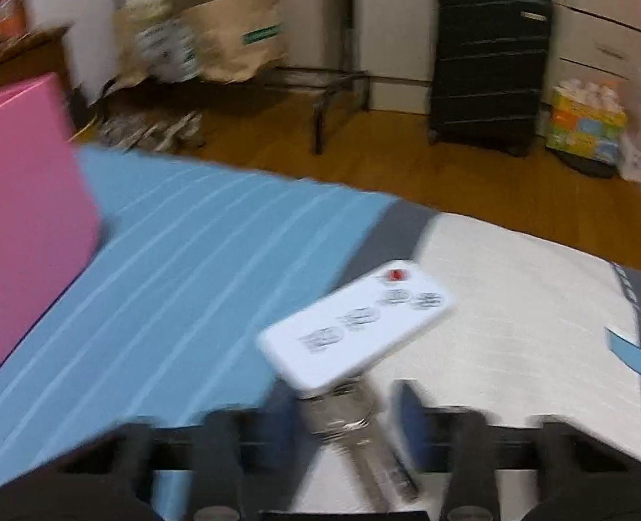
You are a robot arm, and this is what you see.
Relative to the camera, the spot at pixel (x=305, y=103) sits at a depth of 156.1 centimetres.
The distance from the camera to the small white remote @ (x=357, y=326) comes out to 19.0 centimetres.
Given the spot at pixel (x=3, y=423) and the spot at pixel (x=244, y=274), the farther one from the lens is the spot at pixel (x=244, y=274).
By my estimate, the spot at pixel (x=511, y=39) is 101.8 centimetres from the camera.
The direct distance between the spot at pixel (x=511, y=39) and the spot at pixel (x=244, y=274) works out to 115.7 centimetres.
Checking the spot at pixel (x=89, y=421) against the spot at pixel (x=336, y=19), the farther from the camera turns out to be the spot at pixel (x=336, y=19).
